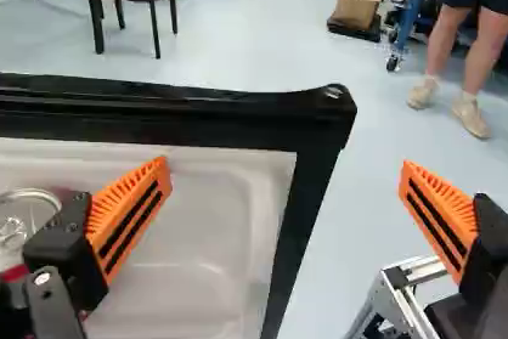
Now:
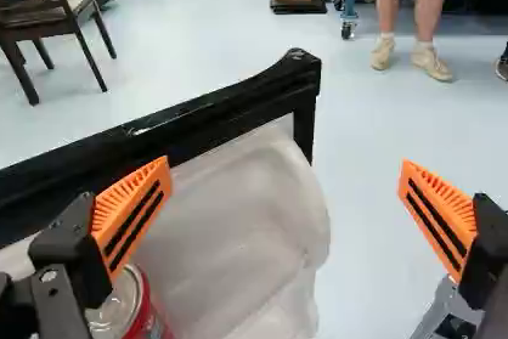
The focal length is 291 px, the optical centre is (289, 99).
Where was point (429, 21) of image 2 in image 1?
[479, 73]
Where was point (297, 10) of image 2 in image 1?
[351, 33]
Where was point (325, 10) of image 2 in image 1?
[378, 39]
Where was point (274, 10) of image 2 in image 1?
[329, 28]
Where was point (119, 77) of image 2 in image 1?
[174, 50]
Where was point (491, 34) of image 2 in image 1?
out of view
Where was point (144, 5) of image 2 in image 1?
out of view
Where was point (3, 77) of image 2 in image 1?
[81, 24]
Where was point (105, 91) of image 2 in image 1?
[158, 58]
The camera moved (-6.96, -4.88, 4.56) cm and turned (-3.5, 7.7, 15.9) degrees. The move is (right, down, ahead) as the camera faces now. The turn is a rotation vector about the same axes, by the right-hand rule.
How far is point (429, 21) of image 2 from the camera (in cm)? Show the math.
In image 1: (479, 73)
Lens distortion: small
With the camera's turn undone = (479, 73) rotated by (3.5, -7.7, -15.9) degrees = (414, 15)
Disparity in x = 414 - 429 = -15 px
Pixels from centre = 414 - 289 = 125 px
Depth = (focal length * move right - pixels from centre * move ahead) / disparity = (291 * (-6.96) - 125 * 4.56) / (-15) = (-2025.36 - 570) / (-15) = -2595.36 / (-15) = 173.0 cm
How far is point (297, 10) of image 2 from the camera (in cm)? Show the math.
In image 1: (351, 33)
Lens distortion: small
With the camera's turn undone = (351, 33) rotated by (3.5, -7.7, -15.9) degrees = (289, 6)
Disparity in x = 289 - 297 = -8 px, too small to triangulate
Estimated depth ≈ 267.8 cm
